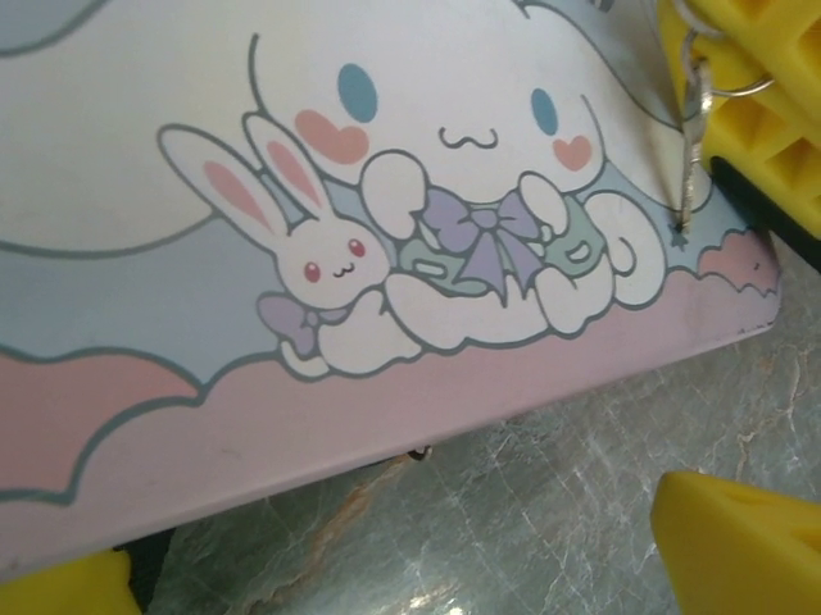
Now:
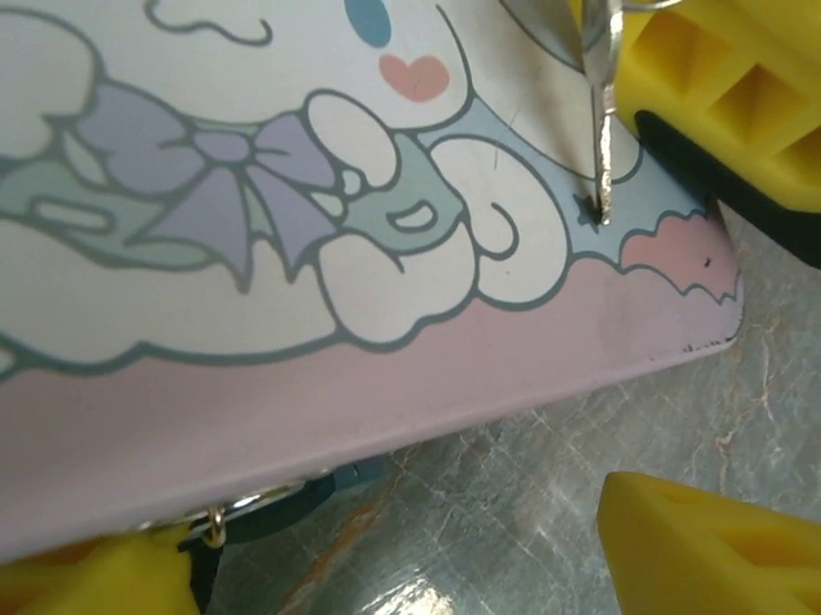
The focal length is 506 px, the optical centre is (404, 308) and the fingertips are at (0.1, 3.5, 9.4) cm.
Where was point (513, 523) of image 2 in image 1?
[555, 460]
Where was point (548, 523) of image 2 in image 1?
[583, 467]
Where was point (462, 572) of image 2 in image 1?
[512, 485]
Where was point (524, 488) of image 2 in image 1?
[567, 435]
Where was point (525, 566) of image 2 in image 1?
[560, 496]
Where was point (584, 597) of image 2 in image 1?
[605, 533]
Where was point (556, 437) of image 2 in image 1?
[598, 400]
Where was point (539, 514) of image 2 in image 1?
[577, 458]
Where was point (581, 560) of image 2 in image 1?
[606, 503]
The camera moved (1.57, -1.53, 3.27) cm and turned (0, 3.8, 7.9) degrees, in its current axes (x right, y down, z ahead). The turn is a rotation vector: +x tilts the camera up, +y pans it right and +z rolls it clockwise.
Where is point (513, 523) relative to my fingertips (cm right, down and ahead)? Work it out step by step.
Match in image 1: (555, 460)
Lens distortion: small
With the camera's turn undone = (555, 460) rotated by (0, -3.8, -7.9) degrees = (538, 438)
Shift in y = 438 - 523 = -85 px
Pixels from centre = 438 - 308 = 130 px
Depth = (focal length * move down - pixels from centre * move ahead) / shift = (506 * (-1.53) - 130 * 3.27) / (-85) = (-774.18 - 425.1) / (-85) = -1199.28 / (-85) = 14.1 cm
Right of the camera = (x - centre x) * depth / focal length = (513 - 404) * 14.1 / 506 = 3.0 cm
Down from the camera = (y - centre y) * depth / focal length = (523 - 308) * 14.1 / 506 = 6.0 cm
Offset = (right, down, depth) - fingertips = (3.0, 6.0, 14.1) - (0.1, 3.5, 9.4) = (2.9, 2.5, 4.7) cm
Between the fingers? no
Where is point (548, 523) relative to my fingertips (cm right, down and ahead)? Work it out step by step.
Match in image 1: (583, 467)
Lens distortion: small
With the camera's turn undone = (583, 467) rotated by (0, -3.8, -7.9) degrees = (566, 440)
Shift in y = 440 - 523 = -83 px
Pixels from centre = 440 - 308 = 132 px
Depth = (focal length * move down - pixels from centre * move ahead) / shift = (506 * (-1.53) - 132 * 3.27) / (-83) = (-774.18 - 431.64) / (-83) = -1205.82 / (-83) = 14.5 cm
Right of the camera = (x - centre x) * depth / focal length = (548 - 404) * 14.5 / 506 = 4.1 cm
Down from the camera = (y - centre y) * depth / focal length = (523 - 308) * 14.5 / 506 = 6.2 cm
Offset = (right, down, depth) - fingertips = (4.1, 6.2, 14.5) - (0.1, 3.5, 9.4) = (4.0, 2.7, 5.1) cm
Between the fingers? no
